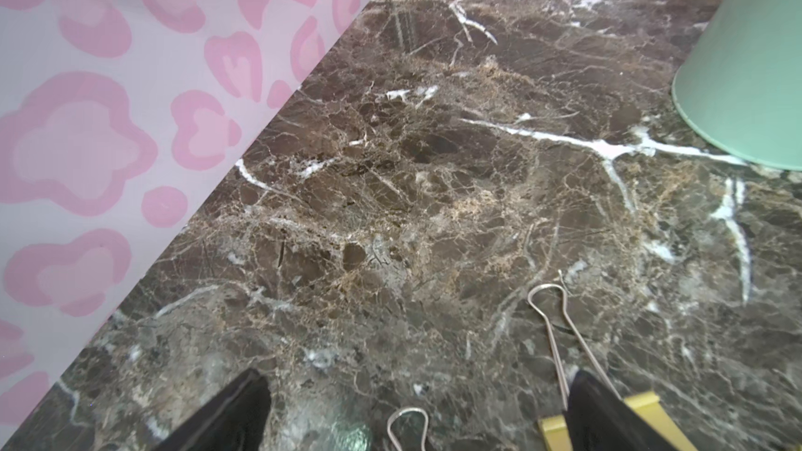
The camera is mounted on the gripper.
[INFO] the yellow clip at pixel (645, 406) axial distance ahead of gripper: 19 millimetres
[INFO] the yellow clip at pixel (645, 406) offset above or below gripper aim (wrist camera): 39 millimetres down
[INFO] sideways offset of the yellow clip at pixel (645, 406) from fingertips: 97 millimetres to the right
